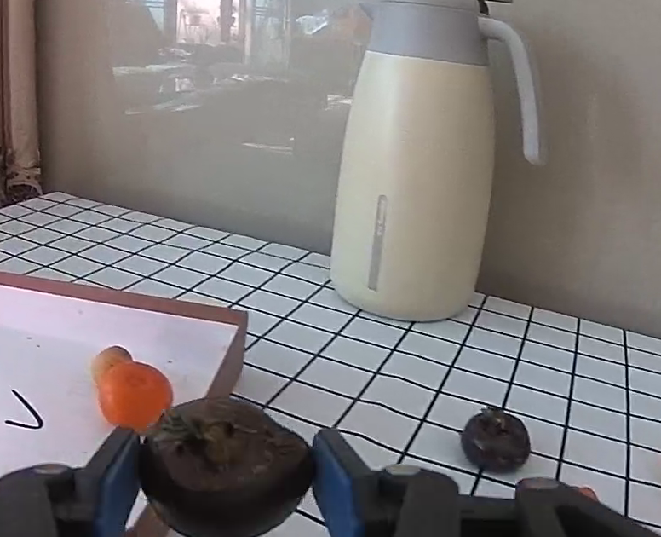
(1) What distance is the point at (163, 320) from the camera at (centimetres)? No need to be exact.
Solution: Approx. 42 centimeters
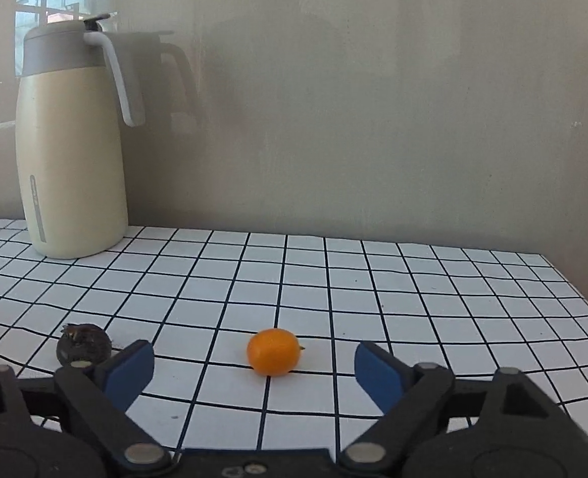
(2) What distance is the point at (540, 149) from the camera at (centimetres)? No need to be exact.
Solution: Approx. 44 centimeters
